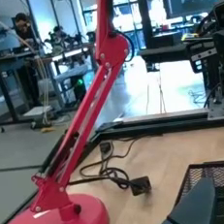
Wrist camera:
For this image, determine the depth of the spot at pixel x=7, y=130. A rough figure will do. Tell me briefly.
About 4.7 meters from the camera.
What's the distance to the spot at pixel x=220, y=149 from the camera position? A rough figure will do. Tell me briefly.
About 0.6 meters.
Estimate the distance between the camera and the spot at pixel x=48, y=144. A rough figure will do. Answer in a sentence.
That's 3.7 meters.
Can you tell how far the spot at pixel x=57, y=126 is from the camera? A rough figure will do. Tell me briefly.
4.3 meters from the camera.
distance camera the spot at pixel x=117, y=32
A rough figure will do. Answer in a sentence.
The spot at pixel x=117, y=32 sits about 0.5 meters away.
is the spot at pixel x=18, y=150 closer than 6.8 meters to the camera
Yes.
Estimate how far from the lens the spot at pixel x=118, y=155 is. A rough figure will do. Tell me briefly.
Somewhere near 0.7 meters.
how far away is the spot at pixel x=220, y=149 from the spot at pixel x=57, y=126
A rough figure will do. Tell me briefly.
About 3.8 meters, straight-line.
